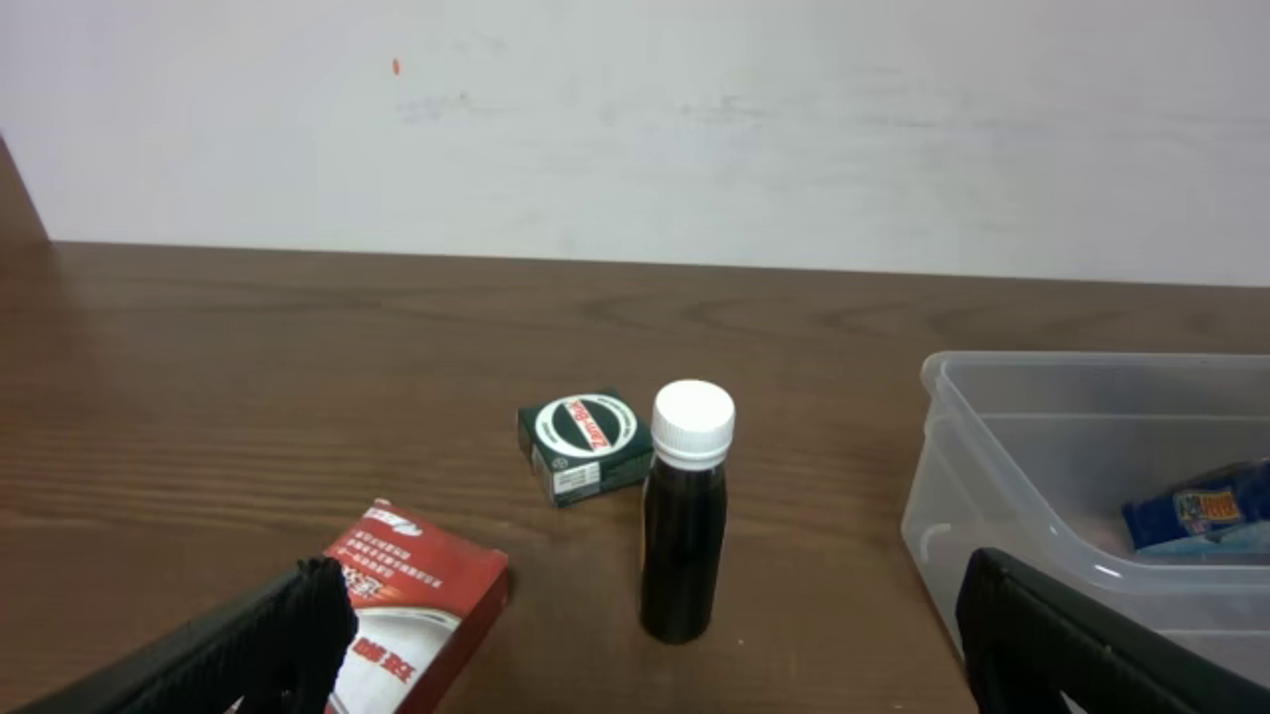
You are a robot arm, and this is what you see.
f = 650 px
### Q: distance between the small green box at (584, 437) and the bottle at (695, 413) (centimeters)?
13.2cm.

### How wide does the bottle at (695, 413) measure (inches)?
1.2in.

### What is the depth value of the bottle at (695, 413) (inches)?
9.0in.

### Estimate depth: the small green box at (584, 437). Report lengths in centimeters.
34.9cm.

